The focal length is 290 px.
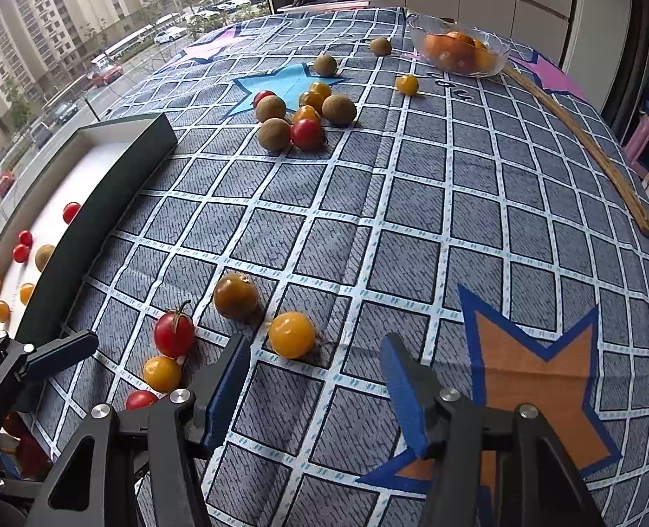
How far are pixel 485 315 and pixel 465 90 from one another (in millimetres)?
244

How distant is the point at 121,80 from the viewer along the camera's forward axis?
2672 millimetres

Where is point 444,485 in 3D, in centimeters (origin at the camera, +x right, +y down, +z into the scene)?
(2.7, 4.8, 4.4)

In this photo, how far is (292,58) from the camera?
0.30 metres

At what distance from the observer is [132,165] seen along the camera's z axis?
18.9 cm

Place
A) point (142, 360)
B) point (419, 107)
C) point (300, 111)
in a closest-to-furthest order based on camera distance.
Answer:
point (142, 360) < point (300, 111) < point (419, 107)

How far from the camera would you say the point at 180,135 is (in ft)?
0.78

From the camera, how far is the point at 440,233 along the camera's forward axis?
0.504 feet

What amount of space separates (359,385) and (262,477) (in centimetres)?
6.3

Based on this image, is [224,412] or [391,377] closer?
[224,412]

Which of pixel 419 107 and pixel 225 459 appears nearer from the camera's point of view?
pixel 225 459

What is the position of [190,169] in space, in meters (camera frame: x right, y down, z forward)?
(-0.108, -0.077, 0.205)

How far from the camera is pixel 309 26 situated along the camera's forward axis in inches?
15.28

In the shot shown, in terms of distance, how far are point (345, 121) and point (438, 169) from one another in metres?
0.08

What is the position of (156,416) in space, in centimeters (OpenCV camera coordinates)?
(-4.8, 4.4, 6.3)

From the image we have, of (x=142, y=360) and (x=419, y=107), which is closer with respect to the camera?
(x=142, y=360)

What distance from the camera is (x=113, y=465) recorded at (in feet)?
0.15

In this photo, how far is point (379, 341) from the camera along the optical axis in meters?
0.13

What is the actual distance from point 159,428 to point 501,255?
0.18m

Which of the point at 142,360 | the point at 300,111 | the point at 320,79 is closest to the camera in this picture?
the point at 142,360

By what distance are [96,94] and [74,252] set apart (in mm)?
4436

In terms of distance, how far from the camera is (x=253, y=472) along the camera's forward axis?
0.331ft

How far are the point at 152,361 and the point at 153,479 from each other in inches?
3.49
